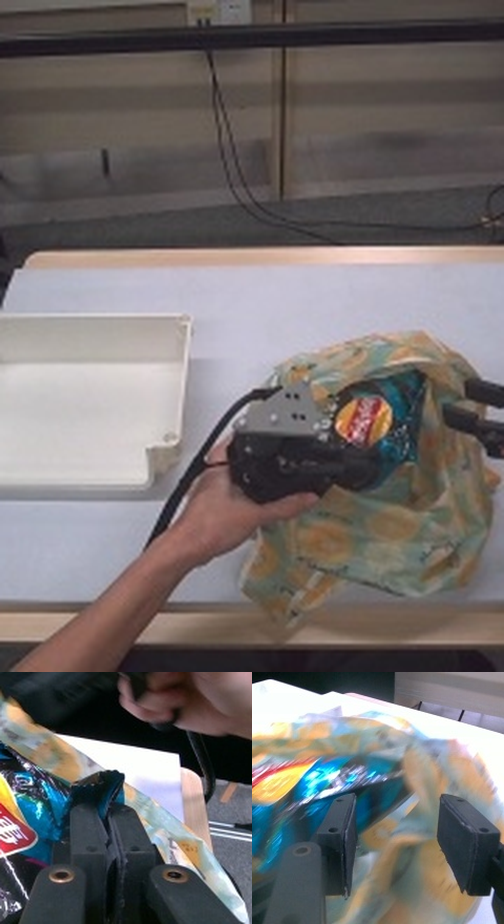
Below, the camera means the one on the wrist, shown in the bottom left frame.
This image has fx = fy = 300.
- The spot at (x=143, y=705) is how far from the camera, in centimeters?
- 24.4 cm.
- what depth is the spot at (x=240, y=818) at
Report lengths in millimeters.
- 1426 mm.
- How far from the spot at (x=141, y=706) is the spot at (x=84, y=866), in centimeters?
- 19.2 cm.
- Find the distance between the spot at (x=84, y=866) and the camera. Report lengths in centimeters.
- 8.0 cm.
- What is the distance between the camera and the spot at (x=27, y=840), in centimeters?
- 13.0 cm.
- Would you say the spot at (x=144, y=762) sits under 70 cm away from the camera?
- Yep.
